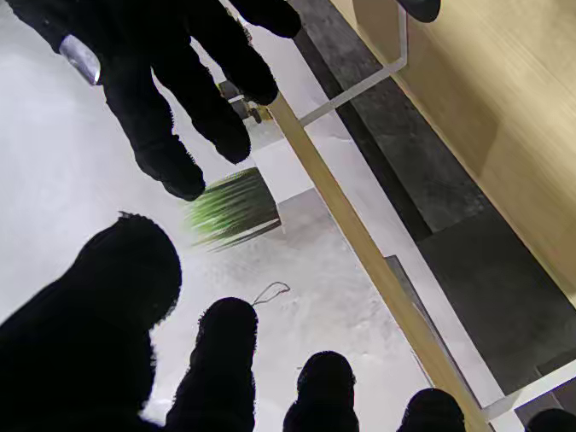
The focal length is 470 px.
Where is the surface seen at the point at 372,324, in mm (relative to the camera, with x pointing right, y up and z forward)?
(95, -121, 528)

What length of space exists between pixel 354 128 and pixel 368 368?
30.7 centimetres

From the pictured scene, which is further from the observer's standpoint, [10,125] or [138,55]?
[10,125]

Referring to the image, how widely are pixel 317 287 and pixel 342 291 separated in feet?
0.100

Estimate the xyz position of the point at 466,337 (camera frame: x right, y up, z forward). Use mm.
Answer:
(188, -129, 500)

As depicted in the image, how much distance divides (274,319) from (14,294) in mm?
388

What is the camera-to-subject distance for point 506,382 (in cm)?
47.8

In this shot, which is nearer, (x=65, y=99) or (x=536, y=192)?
(x=536, y=192)

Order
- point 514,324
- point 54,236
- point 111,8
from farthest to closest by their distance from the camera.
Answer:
point 54,236 → point 514,324 → point 111,8

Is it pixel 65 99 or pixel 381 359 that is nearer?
pixel 381 359

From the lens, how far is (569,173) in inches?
12.04

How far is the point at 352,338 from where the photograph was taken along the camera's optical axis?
52.4 cm

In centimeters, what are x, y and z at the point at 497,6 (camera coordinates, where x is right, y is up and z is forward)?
(12.3, 12.3, 27.8)

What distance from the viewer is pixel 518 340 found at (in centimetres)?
49.1

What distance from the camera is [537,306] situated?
0.500 metres

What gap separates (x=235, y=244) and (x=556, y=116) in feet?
1.315

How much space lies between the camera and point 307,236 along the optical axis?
586 mm

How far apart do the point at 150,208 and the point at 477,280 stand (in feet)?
1.421

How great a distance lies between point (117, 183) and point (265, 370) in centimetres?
36.0

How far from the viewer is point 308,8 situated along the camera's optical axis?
2.299 ft

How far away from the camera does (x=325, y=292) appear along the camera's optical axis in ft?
1.808

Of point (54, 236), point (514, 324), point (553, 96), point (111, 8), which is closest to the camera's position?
point (111, 8)

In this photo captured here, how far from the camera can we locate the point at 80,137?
750 mm
